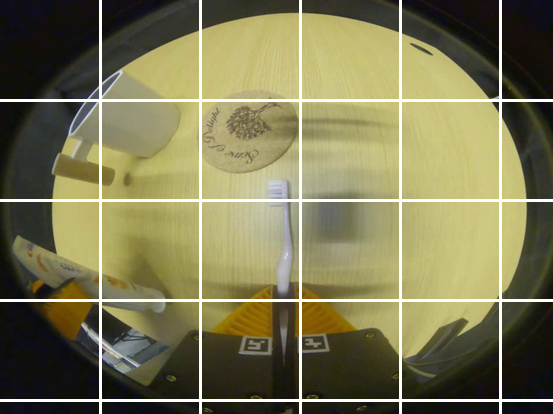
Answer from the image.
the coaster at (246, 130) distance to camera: 15 cm
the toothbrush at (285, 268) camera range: 14 cm
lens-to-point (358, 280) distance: 13 cm
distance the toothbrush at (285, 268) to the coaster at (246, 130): 14 cm
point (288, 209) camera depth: 15 cm
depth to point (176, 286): 16 cm
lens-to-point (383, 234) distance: 13 cm
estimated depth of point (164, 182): 17 cm
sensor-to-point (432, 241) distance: 12 cm
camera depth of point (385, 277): 13 cm
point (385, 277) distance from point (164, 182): 24 cm
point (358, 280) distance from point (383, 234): 5 cm
